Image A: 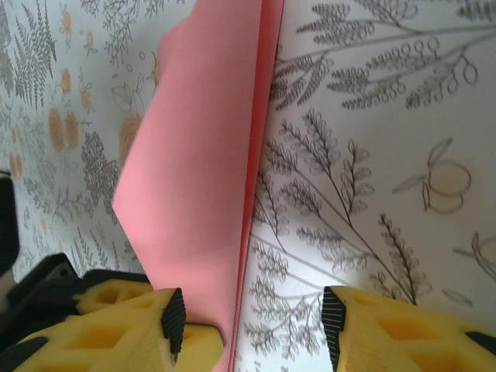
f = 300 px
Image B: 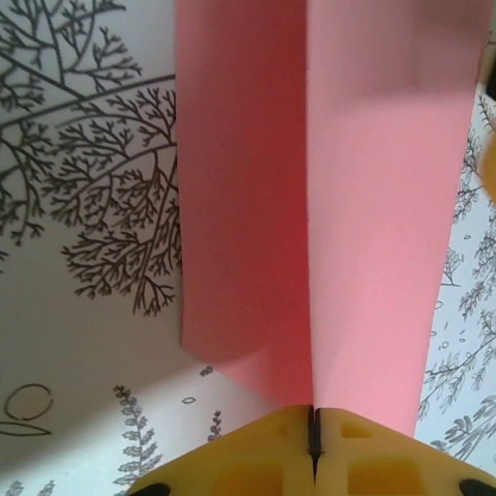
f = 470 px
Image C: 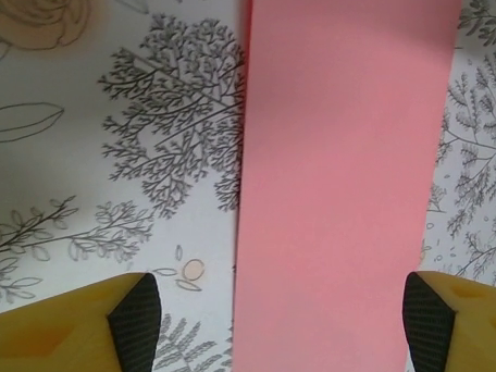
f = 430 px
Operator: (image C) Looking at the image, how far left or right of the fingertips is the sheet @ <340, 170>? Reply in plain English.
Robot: My estimate is 0.025 m to the right.
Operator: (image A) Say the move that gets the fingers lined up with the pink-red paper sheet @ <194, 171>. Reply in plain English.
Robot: 0.021 m to the left and 0.030 m up in the tool frame.
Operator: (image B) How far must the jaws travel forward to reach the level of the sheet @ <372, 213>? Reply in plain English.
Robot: That'd be 0.052 m.
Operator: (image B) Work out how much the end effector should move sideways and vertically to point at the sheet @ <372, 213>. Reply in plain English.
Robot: Needs 0.017 m to the right and 0.028 m up to point at the sheet @ <372, 213>.
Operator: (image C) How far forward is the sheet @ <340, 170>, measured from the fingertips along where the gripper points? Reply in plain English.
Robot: Approx. 0.078 m.
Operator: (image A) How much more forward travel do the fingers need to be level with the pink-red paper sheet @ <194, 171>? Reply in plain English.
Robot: I'd say 0.032 m.
